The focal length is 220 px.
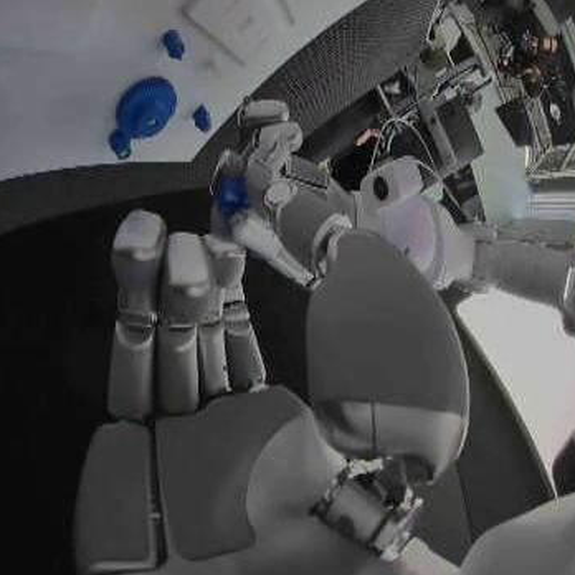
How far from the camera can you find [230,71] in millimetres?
197

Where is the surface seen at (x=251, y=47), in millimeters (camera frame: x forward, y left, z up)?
(174, 33, 197)

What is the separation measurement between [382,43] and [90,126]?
48.6cm

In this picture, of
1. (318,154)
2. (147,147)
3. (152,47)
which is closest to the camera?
(152,47)

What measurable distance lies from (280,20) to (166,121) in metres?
0.14

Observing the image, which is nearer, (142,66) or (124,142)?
(142,66)

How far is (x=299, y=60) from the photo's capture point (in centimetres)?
25.3

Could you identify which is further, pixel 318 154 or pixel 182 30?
pixel 318 154

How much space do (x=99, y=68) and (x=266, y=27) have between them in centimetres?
15.6

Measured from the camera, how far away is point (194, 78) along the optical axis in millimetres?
173

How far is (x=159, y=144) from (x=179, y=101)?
6.5 cm

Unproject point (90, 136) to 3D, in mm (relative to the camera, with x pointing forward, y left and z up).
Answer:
(136, 184, 110)

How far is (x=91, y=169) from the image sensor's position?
176mm

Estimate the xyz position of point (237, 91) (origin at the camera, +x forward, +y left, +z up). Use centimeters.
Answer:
(24.0, 6.3, 20.3)

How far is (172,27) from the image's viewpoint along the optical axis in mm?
106

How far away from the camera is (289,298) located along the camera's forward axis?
1.72m

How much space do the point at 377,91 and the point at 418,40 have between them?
79.1 centimetres

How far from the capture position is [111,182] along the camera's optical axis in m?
0.23

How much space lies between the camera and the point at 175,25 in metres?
0.11

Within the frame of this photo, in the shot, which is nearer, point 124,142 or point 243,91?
point 124,142

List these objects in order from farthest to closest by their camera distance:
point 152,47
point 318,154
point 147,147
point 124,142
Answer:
point 318,154, point 147,147, point 124,142, point 152,47

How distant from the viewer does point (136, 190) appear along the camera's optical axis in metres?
0.30
